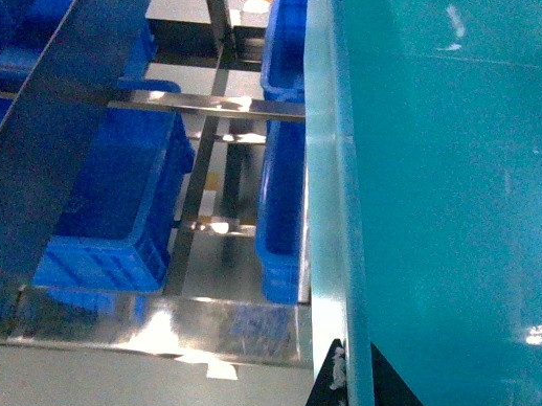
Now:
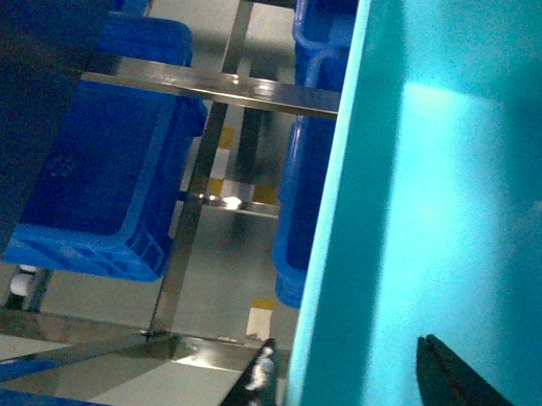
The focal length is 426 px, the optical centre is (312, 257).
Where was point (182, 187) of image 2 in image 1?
[176, 217]
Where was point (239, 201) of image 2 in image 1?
[227, 226]
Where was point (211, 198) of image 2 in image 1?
[202, 228]
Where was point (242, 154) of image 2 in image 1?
[226, 193]
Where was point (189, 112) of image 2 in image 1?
[181, 148]
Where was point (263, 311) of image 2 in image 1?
hidden
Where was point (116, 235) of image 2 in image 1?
[126, 238]
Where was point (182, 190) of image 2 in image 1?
[176, 220]
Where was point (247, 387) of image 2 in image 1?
on the gripper
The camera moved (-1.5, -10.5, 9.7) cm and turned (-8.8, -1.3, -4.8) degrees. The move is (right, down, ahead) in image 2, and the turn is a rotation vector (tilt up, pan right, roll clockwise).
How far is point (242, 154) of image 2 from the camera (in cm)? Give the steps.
Same point in image 1: (226, 193)
Lens distortion: small
Corrected for the turn = (226, 193) rotated by (8.8, 1.3, 4.8) degrees = (242, 118)
Parallax in y = 118 - 154 = -36 px
Pixels from centre = 118 - 257 = -139 px
Depth = (focal length × move down - pixels from centre × move ahead) / parallax = (426 × (-10.5) - (-139) × 9.7) / (-36) = (-4473 - (-1348.3)) / (-36) = -3124.7 / (-36) = 86.8 cm
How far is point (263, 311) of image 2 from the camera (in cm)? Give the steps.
Same point in image 1: hidden, so can't triangulate
Estimated depth ≈ 82.4 cm
